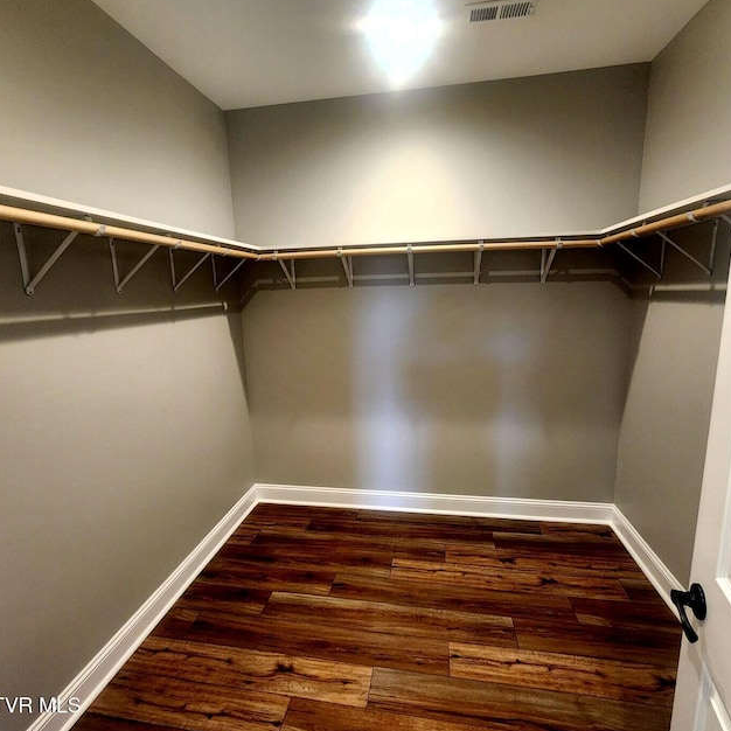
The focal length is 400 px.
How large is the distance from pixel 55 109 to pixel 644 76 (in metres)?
2.56

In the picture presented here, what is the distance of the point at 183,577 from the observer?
198 centimetres

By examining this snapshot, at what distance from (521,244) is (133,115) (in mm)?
1811

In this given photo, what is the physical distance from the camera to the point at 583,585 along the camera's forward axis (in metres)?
1.95

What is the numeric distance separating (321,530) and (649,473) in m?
1.82

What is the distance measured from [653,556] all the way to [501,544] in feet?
2.34

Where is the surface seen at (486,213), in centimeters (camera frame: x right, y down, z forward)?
(67, -85, 221)

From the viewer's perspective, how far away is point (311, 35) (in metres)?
1.68

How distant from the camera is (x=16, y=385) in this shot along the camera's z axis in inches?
47.2

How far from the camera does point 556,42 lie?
5.85 feet

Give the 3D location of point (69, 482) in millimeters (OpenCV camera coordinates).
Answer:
(-1035, 410, 1377)

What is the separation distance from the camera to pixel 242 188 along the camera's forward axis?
7.92ft

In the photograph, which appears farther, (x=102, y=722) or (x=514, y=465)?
(x=514, y=465)

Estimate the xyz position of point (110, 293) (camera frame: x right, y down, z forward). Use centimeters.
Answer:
(-100, -28, 154)

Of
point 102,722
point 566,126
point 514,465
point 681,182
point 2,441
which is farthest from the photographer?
point 514,465

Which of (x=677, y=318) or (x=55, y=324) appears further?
(x=677, y=318)

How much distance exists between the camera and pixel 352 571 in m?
2.08

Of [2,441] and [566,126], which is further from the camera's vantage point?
[566,126]

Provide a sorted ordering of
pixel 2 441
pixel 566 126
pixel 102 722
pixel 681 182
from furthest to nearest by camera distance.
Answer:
pixel 566 126
pixel 681 182
pixel 102 722
pixel 2 441

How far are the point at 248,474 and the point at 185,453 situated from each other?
76 cm

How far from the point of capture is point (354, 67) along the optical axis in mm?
1919

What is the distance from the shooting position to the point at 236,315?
251cm

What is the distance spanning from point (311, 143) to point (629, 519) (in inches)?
110
